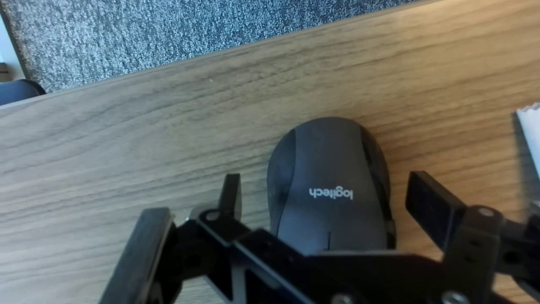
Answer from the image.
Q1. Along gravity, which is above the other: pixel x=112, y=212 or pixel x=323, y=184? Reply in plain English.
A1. It's pixel x=323, y=184.

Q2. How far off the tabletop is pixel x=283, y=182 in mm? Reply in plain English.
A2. Its height is 24 mm.

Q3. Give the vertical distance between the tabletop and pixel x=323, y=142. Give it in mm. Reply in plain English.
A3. It's 18 mm up.

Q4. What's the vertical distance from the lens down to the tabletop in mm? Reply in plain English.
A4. The camera is at 175 mm.

